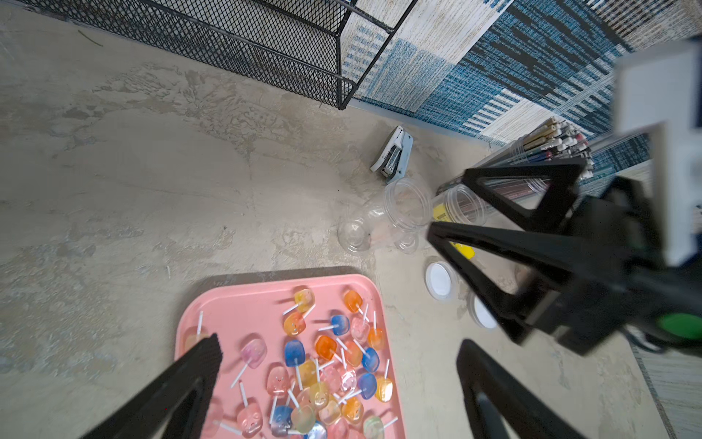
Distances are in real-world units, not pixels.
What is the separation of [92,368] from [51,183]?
0.506 ft

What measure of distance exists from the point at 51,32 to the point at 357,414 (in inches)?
19.53

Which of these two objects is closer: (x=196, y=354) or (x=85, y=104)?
(x=196, y=354)

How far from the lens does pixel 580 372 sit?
1.461 feet

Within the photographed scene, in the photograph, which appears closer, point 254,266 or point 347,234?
point 254,266

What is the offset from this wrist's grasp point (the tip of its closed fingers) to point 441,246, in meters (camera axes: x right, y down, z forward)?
(0.066, -0.030, 0.064)

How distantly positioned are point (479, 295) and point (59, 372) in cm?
30.5

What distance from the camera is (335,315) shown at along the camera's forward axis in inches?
11.05

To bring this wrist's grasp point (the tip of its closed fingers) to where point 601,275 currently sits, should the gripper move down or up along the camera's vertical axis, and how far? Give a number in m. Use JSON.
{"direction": "up", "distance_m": 0.024}

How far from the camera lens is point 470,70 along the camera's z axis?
0.449m

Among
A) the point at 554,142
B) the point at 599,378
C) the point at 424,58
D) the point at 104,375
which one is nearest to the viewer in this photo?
the point at 104,375

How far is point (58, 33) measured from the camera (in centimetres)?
26.2

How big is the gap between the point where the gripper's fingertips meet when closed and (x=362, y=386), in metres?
0.212

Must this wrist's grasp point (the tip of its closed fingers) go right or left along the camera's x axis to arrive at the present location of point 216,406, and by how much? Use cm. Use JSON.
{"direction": "left", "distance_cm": 10.4}

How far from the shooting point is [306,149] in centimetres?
34.9

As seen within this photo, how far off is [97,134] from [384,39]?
0.379m

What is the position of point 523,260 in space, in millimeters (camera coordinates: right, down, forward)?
(98, 24, 131)

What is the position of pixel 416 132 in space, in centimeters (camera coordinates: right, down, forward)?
(15.1, -14.6, 48.0)

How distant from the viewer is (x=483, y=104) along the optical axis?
52.6cm

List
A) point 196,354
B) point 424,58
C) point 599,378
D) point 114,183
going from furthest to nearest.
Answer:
point 599,378
point 424,58
point 114,183
point 196,354

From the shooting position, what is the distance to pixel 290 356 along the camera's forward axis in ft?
0.804

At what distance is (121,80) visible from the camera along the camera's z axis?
0.897 feet

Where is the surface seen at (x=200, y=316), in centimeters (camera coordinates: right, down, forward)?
(-12.5, 8.7, 22.2)

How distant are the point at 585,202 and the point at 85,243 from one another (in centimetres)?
39.0

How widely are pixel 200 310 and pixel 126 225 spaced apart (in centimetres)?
10.3

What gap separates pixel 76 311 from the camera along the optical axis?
0.198m
